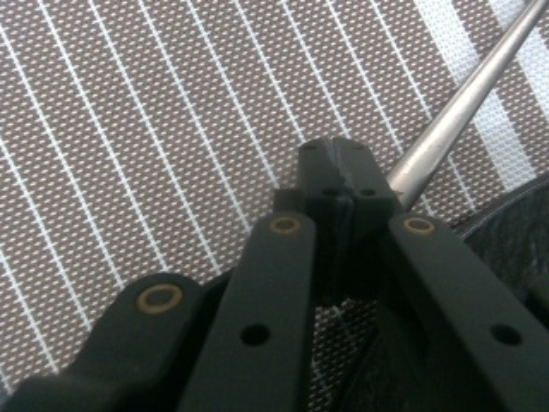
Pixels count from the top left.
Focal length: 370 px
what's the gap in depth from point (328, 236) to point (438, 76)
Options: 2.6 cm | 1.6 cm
2.6 cm
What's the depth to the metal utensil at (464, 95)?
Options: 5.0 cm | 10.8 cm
10.8 cm
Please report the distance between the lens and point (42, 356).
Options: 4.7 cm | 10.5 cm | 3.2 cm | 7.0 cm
10.5 cm
